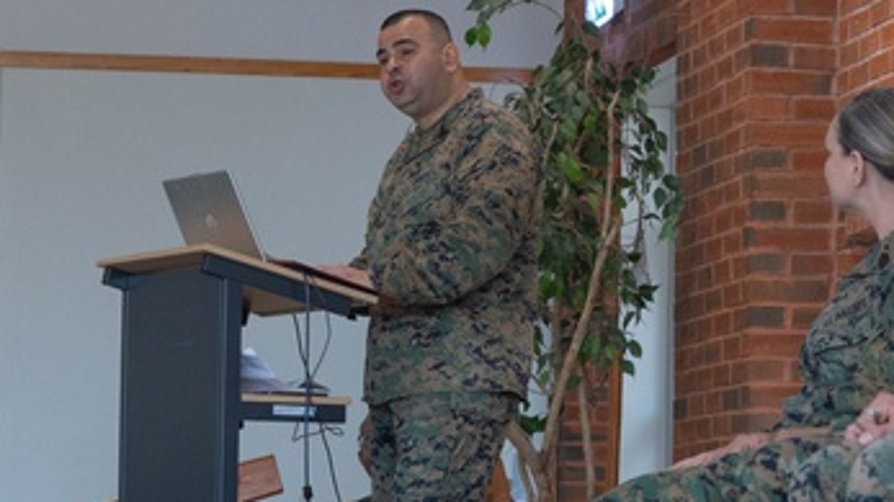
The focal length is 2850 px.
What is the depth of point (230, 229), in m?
5.891
